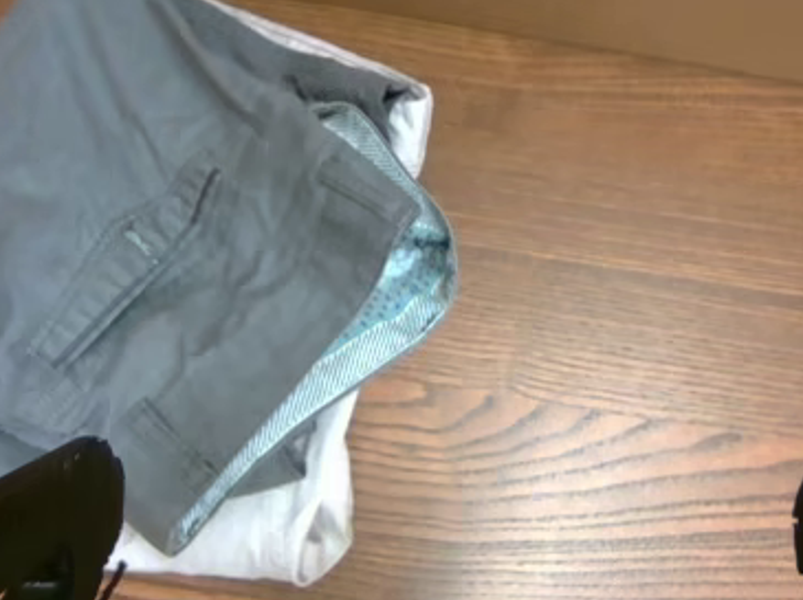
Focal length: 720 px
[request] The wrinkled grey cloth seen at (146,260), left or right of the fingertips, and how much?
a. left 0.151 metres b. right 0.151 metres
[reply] a.
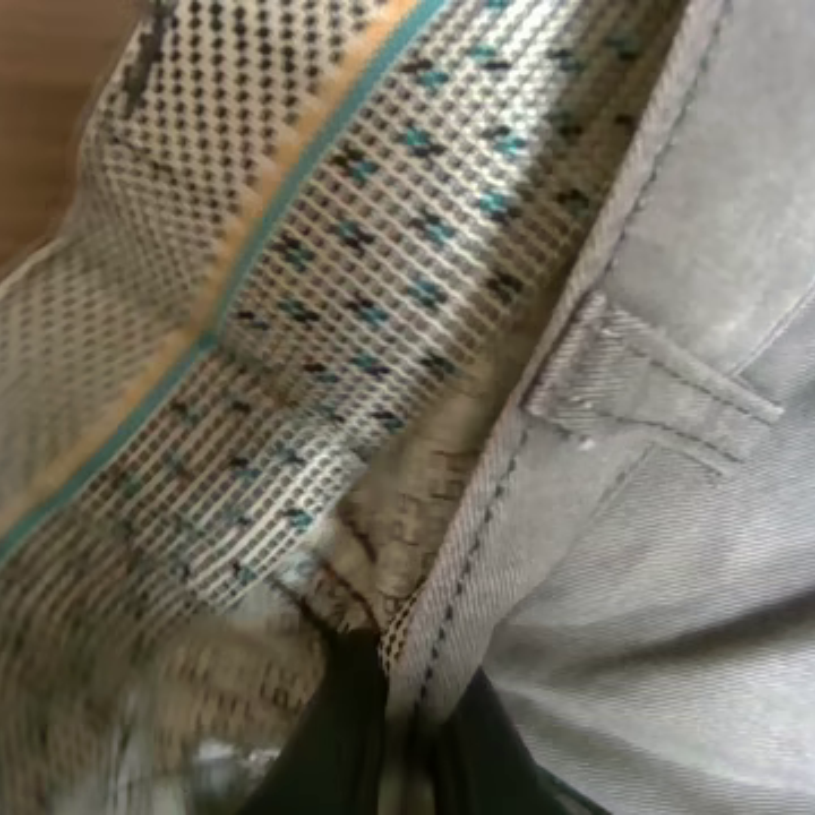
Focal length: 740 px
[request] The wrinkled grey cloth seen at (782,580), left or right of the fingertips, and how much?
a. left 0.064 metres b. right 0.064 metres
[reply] b.
